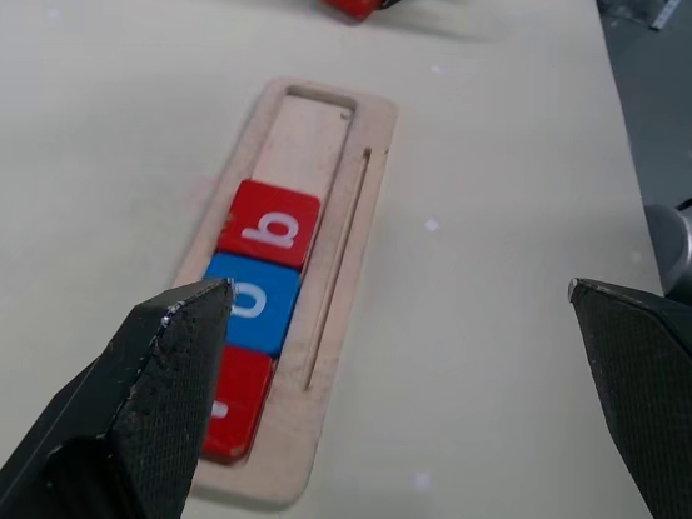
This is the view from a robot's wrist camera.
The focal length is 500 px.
Of the spot at x=368, y=155 and the spot at x=343, y=318, the one nearer the lens is the spot at x=343, y=318.
From the spot at x=617, y=238 to the spot at x=426, y=382 it is 106 mm.
The segment joining the spot at x=214, y=488 and the spot at x=175, y=248 has a length of 80 mm.
In the depth comparison of the spot at x=175, y=248 and the spot at x=617, y=238, the closer one is the spot at x=175, y=248.
Relative to the camera, the spot at x=426, y=382 sits at a depth of 160 mm.
The direct distance between the spot at x=418, y=100 and the spot at x=343, y=318 works out to 115 mm.
Checking the spot at x=214, y=488 against the spot at x=418, y=100, the farther from the camera turns out to be the spot at x=418, y=100.
